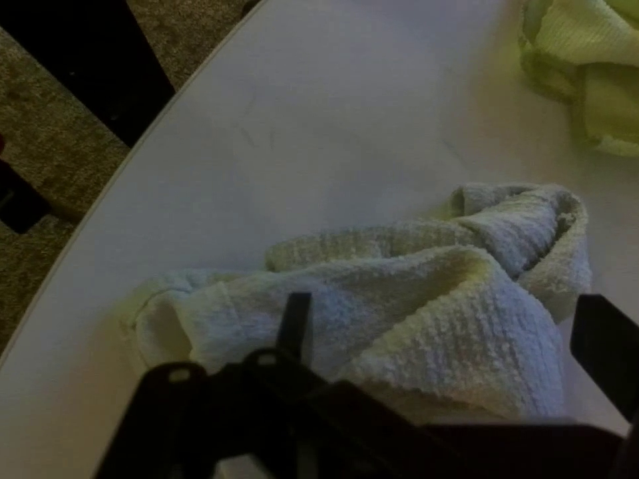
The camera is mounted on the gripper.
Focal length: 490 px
Work out how far point [524, 445] is from the camera's viewpoint. -> 87 millimetres
Can you tell me which is farther away, point [172, 62] or point [72, 379]? -> Point [172, 62]
Does the gap between the lens and point [588, 229] exceed 400 millimetres? -> No
If you stretched a string from point [172, 62] straight to point [391, 388], how long would it be? -> 976 millimetres
Point [72, 379] from point [317, 360], distance? -> 112 millimetres
Find the depth of point [317, 360]. -> 175 millimetres
How far is point [325, 263] away from point [524, 445]? -> 101 millimetres
